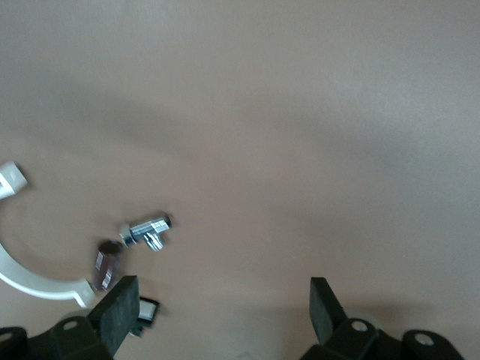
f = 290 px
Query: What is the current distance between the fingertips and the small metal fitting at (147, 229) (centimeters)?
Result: 20.9 cm
